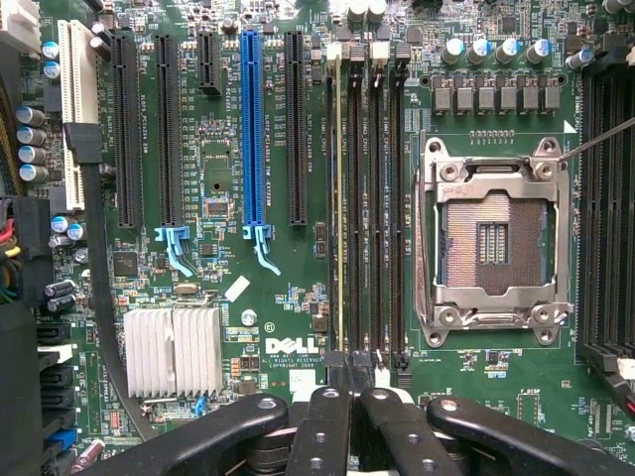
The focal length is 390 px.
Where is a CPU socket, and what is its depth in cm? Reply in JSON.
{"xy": [490, 240], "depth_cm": 19.1}
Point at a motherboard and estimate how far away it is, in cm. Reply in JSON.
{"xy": [331, 174], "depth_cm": 19.0}
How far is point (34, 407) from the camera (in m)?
0.171
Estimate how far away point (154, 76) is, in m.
0.190
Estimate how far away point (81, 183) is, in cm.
17.5
